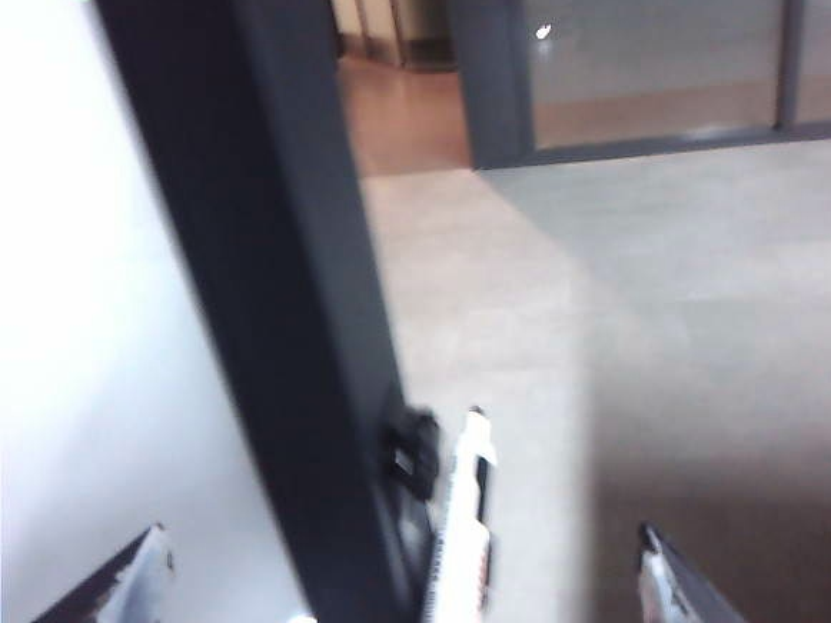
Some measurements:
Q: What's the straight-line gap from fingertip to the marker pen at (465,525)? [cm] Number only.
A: 11.8
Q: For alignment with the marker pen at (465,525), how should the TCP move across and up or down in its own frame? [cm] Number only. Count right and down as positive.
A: [0.7, 9.3]
